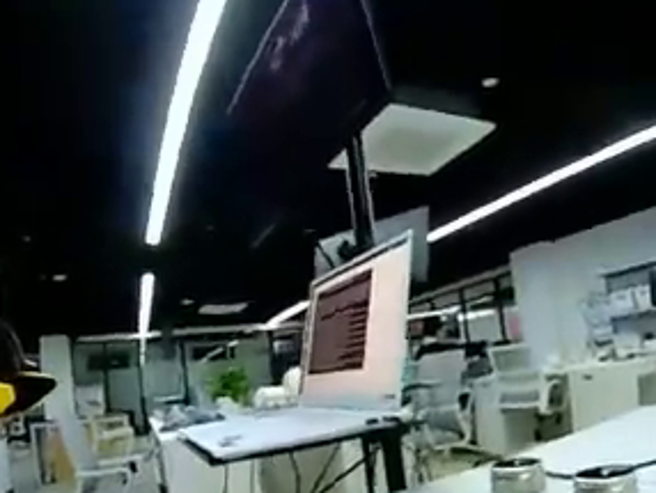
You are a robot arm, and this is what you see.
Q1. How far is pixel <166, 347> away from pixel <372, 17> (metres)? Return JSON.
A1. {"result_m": 5.20}

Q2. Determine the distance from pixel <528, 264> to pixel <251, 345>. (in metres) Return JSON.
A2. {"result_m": 3.31}

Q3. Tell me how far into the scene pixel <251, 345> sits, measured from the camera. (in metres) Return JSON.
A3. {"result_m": 5.25}

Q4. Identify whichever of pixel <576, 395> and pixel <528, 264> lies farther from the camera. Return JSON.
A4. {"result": "pixel <528, 264>"}

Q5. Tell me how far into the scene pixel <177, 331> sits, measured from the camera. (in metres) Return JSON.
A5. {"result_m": 5.27}

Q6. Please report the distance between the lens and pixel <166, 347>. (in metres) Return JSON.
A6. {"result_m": 5.23}

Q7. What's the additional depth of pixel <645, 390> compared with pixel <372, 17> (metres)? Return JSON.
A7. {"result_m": 2.39}

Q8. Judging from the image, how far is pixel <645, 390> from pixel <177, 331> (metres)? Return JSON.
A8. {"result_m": 4.72}

